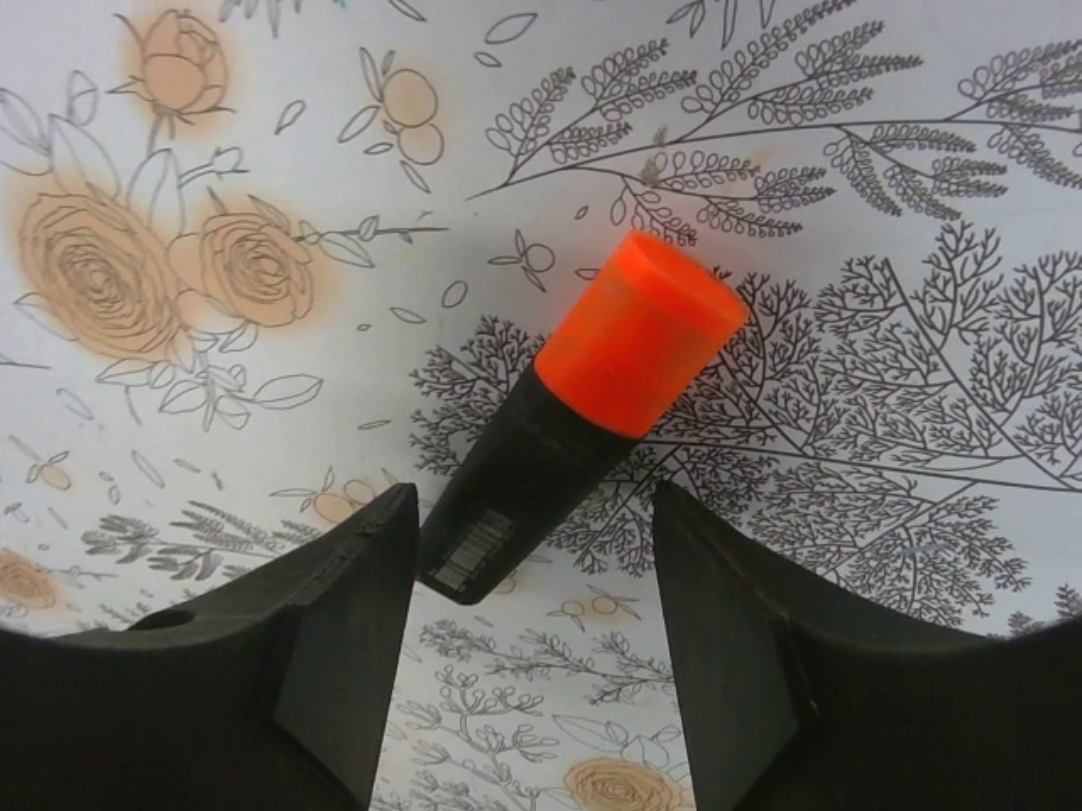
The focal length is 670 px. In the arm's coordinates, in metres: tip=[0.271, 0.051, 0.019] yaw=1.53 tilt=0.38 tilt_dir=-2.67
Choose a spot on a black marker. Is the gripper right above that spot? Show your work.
Black marker: at (521, 477)
Spot straight below the gripper: (535, 498)
Gap right in the picture ~ -0.001 m
Gap up in the picture ~ 0.013 m
Picture right, in the arm's axes = (cos(yaw), sin(yaw)) = (cos(1.53), sin(1.53)) = (0.041, 0.999)
Picture up, in the arm's axes = (-sin(yaw), cos(yaw)) = (-0.999, 0.041)
Move = gap right * picture right + gap up * picture up = -0.001 * (0.041, 0.999) + 0.013 * (-0.999, 0.041) = (-0.013, 0.000) m
Target = tip + move = (0.271, 0.051) + (-0.013, 0.000) = (0.258, 0.051) m
Distance to move = sqrt((-0.013)**2 + 0.000**2) = 0.013 m
Lined up (within 0.02 m)? 0.013 < 0.02, so yes
